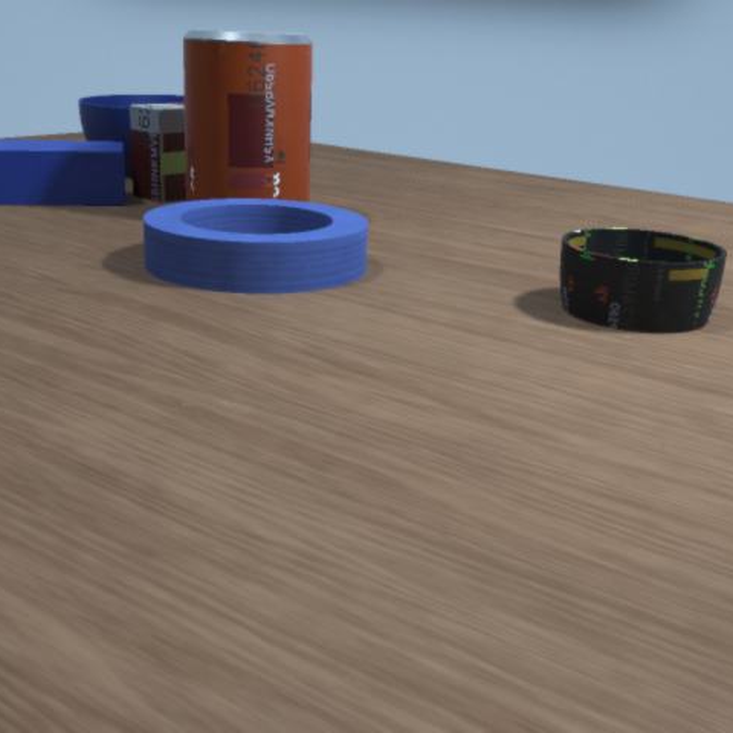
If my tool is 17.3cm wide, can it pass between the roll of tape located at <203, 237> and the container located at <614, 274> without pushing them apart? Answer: no
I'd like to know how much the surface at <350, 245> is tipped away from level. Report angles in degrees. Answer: 90
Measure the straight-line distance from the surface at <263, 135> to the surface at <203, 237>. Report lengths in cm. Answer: 13.3
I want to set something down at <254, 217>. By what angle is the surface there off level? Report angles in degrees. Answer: 90
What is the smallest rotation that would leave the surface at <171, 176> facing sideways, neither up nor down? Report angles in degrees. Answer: 0
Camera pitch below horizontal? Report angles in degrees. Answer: 19
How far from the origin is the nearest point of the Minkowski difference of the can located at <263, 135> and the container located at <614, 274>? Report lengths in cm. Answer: 18.9
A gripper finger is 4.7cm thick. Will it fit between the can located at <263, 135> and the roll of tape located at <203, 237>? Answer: no
